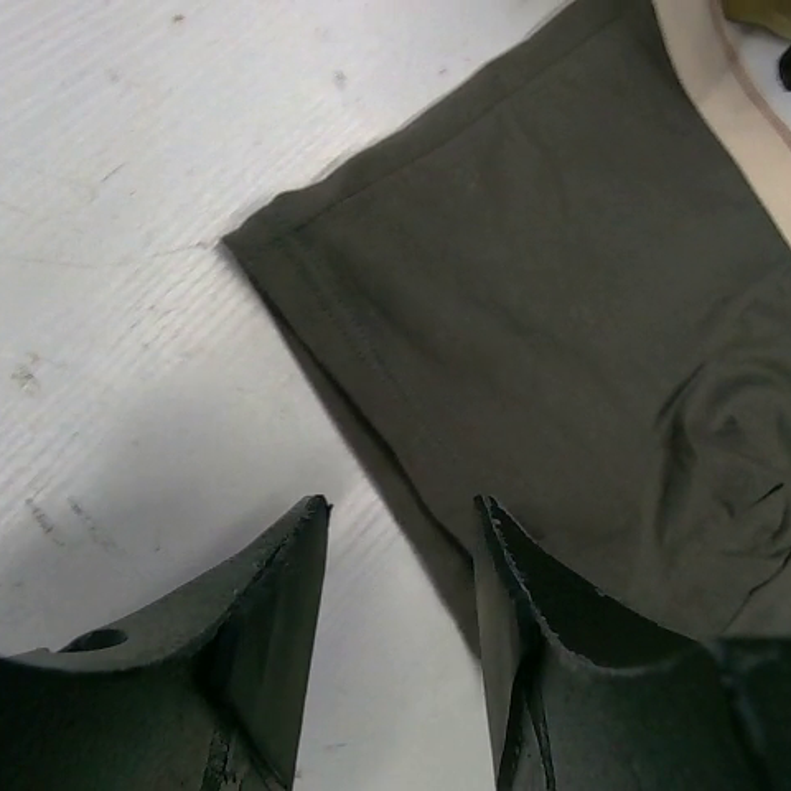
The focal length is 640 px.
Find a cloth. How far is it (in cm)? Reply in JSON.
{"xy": [552, 297], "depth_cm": 21.8}
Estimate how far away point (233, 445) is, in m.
0.178
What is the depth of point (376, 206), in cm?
19.4
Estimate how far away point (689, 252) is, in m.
0.242
